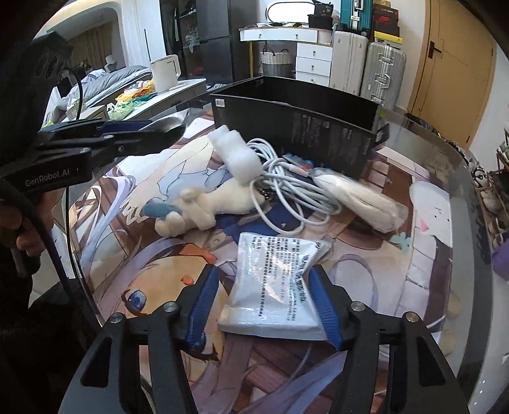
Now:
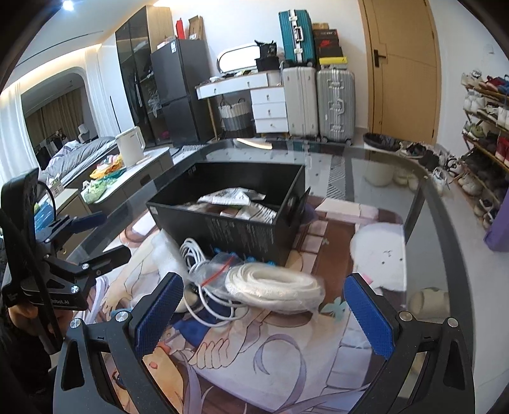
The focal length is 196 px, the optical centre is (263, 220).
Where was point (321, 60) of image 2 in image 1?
[376, 33]
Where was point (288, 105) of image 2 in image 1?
[333, 66]
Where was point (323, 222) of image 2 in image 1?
[385, 164]
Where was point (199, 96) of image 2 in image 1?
[242, 38]
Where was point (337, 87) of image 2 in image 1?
[387, 62]
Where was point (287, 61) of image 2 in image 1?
[341, 24]
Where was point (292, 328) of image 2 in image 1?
[364, 250]
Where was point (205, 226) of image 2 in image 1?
[289, 123]
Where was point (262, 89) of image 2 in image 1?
[310, 45]
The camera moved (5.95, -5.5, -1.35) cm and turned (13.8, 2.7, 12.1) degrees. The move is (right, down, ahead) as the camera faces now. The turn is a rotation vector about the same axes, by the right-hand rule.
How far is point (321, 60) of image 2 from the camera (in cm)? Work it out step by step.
In image 1: (376, 33)
Lens distortion: too large to triangulate
Depth ≈ 126.0 cm
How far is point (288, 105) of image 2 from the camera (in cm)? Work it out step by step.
In image 1: (333, 66)
Lens distortion: too large to triangulate
Depth ≈ 159.6 cm
